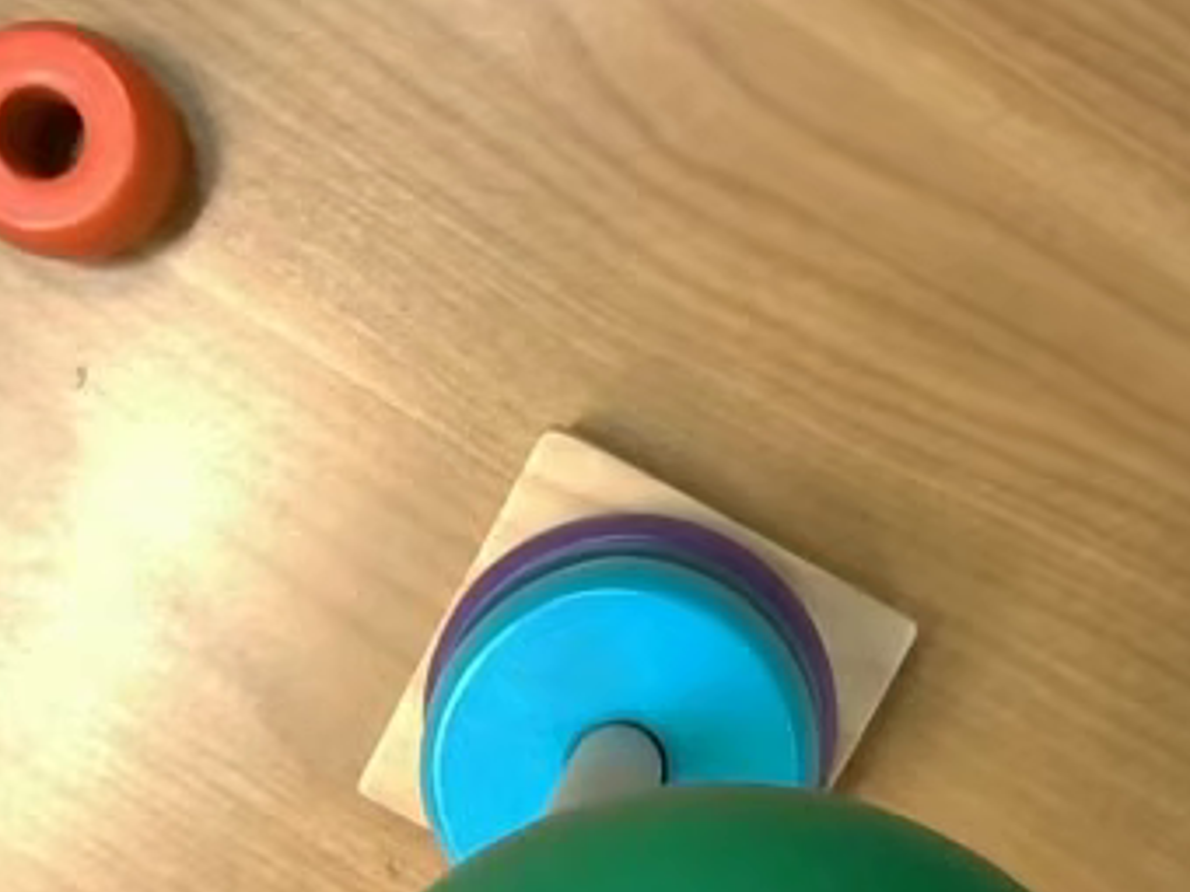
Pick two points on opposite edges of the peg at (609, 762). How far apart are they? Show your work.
Physical span ~ 1.5 cm
Endpoints: (564, 772), (660, 752)
Apparent span = sqrt((660 - 564)**2 + (772 - 752)**2) = 98 px
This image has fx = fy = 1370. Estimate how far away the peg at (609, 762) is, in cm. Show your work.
Depth = focal length * physical span / apparent span = 1370 * 1.5 / 98 = 21.0 cm
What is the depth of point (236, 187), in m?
0.272
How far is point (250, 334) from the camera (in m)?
0.276
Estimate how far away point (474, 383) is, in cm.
27.9
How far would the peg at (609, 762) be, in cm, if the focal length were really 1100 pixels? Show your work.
Depth = focal length * physical span / apparent span = 1100 * 1.5 / 98 = 16.8 cm
